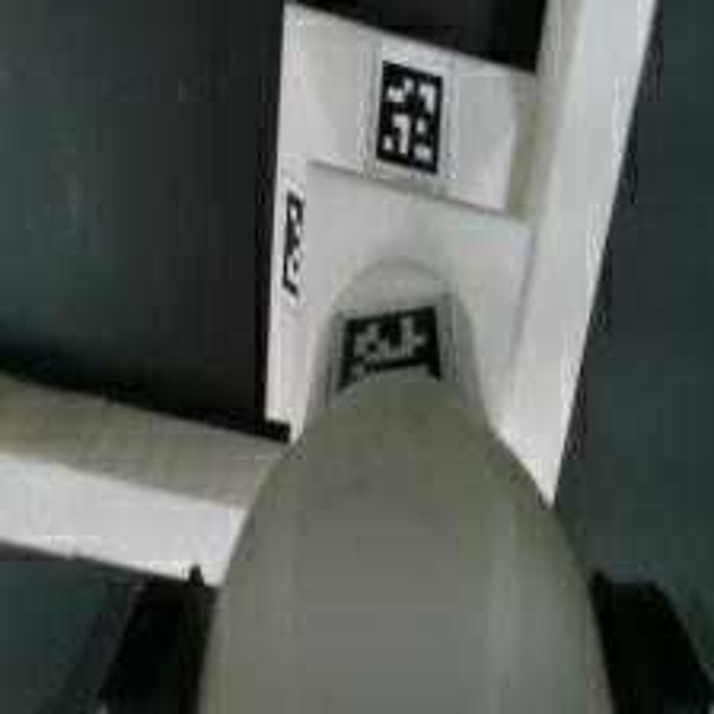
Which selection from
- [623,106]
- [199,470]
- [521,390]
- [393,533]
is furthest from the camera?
[199,470]

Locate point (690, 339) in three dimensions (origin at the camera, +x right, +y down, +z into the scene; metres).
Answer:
(0.127, -0.003, 0.196)

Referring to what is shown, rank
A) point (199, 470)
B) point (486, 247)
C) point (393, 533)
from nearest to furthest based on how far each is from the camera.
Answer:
point (393, 533), point (486, 247), point (199, 470)

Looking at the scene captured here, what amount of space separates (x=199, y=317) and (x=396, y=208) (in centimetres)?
10.7

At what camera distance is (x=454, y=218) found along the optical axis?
12.1 cm

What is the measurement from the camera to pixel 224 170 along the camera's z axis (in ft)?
0.607

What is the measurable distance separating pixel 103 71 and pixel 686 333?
0.223 meters

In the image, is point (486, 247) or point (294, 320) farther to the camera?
point (294, 320)

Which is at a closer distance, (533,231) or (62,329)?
(533,231)

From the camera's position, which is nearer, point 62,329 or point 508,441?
point 508,441

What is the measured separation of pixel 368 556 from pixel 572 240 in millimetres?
115

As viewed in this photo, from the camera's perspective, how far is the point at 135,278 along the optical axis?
0.640 feet

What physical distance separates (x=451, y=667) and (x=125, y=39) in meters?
0.168

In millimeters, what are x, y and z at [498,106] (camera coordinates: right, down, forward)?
(44, -45, 163)

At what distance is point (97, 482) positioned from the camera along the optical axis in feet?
0.613

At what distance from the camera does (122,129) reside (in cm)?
18.2

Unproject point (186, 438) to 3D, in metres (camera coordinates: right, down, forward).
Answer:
(-0.071, 0.020, 0.203)

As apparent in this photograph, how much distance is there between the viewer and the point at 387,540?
0.217 feet

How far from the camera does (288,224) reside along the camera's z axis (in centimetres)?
17.7

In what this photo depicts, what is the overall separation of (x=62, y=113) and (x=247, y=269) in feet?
0.234

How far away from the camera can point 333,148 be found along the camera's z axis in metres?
0.163

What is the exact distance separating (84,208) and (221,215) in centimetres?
5.1

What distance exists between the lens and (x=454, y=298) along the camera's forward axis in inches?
4.73
